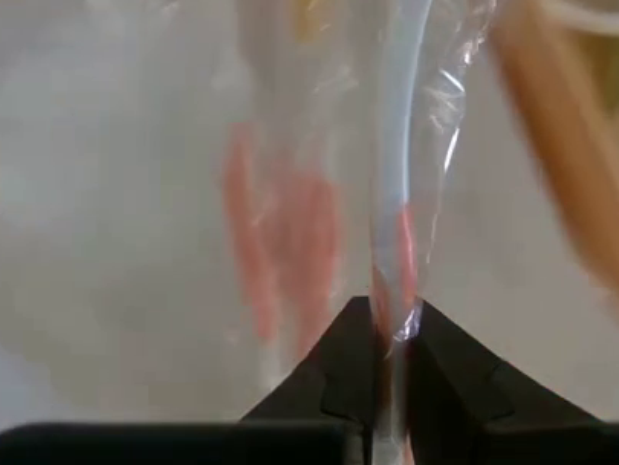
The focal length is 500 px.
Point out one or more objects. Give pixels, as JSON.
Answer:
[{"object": "thin handle", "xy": [399, 289]}, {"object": "clear wrapper", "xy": [410, 129]}]

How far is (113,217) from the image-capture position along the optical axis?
0.166 metres

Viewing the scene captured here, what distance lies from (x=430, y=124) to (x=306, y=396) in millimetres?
133

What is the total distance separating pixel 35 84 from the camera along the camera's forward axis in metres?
0.147

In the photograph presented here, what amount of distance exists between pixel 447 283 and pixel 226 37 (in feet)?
0.412

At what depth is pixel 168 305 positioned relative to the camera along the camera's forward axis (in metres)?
0.181

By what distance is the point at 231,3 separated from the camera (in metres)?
0.148

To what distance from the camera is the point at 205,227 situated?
173 millimetres

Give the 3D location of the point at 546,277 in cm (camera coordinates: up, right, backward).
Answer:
(-2.0, 10.5, -21.2)

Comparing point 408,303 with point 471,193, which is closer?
point 408,303

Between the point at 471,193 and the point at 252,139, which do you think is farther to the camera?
the point at 471,193

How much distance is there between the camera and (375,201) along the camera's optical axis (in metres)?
0.179

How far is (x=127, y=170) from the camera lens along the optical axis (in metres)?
0.161

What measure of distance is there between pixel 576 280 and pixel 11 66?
0.750ft

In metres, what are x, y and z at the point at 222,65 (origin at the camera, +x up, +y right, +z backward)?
(0.052, -0.027, -0.154)

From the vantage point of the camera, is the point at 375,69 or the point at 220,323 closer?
the point at 375,69

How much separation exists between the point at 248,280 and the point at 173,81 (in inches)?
2.84

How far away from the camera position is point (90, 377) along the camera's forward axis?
0.609 feet
